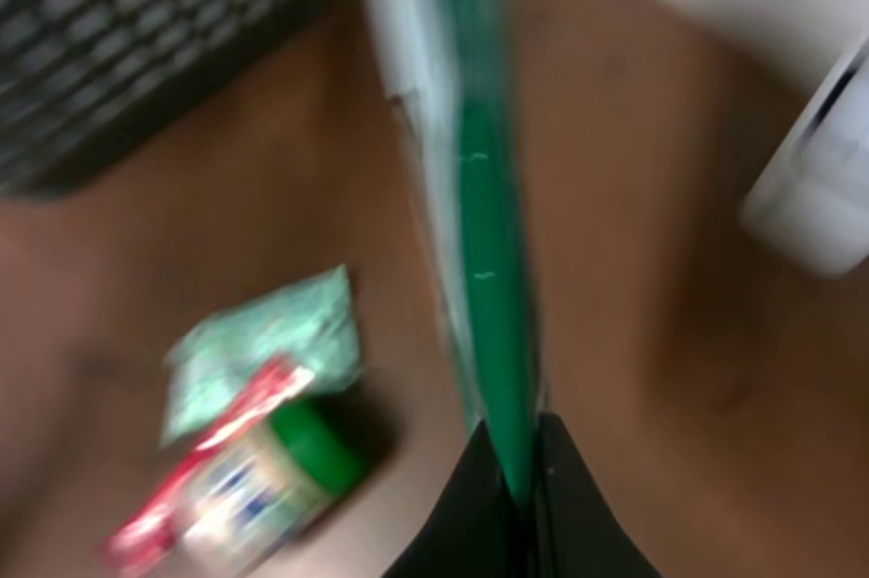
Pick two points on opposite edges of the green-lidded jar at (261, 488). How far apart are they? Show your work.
Physical span ~ 6.3 cm
Opposite edges: (227, 447), (297, 532)
Span in pixels = sqrt((297 - 227)**2 + (532 - 447)**2) = 110 px
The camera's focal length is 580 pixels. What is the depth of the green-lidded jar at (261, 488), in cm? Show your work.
Distance = focal length * physical span / span in pixels = 580 * 6.3 / 110 = 33.2 cm
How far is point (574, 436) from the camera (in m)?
0.38
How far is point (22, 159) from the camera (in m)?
0.41
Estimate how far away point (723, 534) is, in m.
0.35
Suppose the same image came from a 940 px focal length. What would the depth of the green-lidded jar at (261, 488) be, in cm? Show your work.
Distance = focal length * physical span / span in pixels = 940 * 6.3 / 110 = 53.8 cm
